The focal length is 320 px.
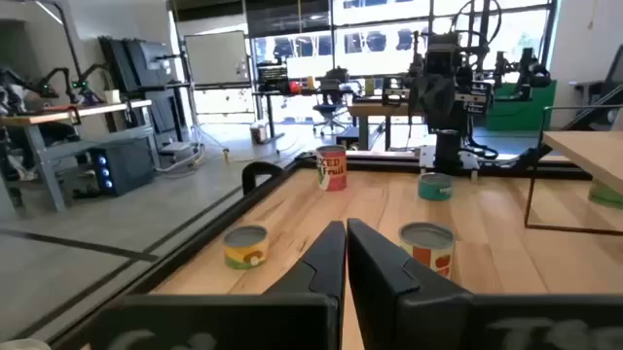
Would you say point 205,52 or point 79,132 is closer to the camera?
point 79,132

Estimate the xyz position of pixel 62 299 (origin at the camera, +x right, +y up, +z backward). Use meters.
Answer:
(-1.329, -0.644, -1.644)

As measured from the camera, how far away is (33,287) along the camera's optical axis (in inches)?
69.86

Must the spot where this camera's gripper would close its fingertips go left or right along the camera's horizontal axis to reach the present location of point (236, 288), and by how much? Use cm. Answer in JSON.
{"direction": "left", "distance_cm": 10.8}

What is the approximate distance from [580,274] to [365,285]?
433mm

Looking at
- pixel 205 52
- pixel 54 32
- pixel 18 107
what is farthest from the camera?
pixel 205 52

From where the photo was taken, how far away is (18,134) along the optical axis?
279.5cm

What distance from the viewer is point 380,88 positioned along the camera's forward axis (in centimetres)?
228.0

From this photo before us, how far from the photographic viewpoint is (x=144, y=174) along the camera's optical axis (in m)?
3.364

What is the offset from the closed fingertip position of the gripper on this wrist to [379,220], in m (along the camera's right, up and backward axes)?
(0.099, -0.052, -0.424)

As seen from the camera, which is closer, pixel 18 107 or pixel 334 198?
pixel 334 198

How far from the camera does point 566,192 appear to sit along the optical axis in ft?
1.927

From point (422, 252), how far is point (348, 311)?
0.105 m

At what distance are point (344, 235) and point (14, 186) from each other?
4.021 metres

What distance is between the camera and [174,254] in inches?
17.32

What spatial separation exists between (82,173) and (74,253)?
1.439 m

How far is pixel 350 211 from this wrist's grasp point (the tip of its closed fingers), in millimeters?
468

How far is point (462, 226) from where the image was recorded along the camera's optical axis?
19.61 inches

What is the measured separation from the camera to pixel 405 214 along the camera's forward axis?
21.53 inches

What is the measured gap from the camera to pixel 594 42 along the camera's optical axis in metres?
3.597

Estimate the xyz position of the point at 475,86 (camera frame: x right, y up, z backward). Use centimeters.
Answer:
(27.7, 15.9, -54.0)

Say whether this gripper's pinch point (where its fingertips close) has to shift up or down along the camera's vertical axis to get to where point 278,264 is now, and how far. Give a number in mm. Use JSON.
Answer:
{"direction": "down", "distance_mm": 100}

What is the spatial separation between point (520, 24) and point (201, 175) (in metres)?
4.238

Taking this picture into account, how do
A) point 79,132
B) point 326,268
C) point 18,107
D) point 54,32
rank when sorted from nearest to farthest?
point 326,268, point 18,107, point 79,132, point 54,32

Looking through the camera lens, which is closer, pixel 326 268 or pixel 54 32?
pixel 326 268

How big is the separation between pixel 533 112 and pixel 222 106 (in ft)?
13.944

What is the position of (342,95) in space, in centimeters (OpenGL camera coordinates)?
(33.1, 99.4, -380.9)
